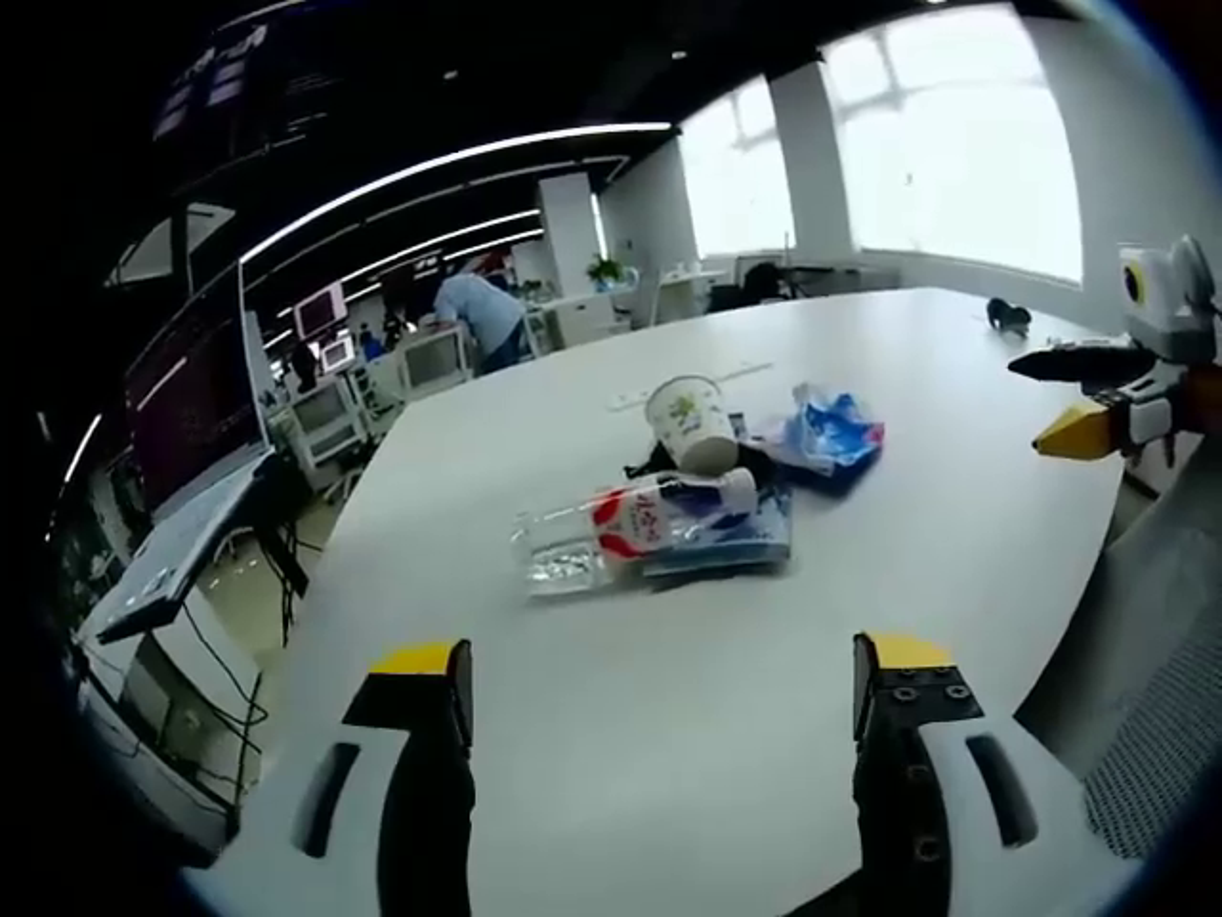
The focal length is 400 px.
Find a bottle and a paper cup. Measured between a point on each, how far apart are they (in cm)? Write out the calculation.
Bottle: at (575, 549), depth ≈ 31.5 cm
Paper cup: at (684, 411), depth ≈ 33.9 cm
Gap in the image plane ≈ 14.3 cm
Depth gap = 33.9 - 31.5 = 2.4 cm
Distance = sqrt(gap in the image plane^2 + depth gap^2) = sqrt(14.3^2 + 2.4^2) = 14.5 cm
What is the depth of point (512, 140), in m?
2.864
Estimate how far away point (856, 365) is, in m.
0.596
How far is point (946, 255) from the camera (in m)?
1.723
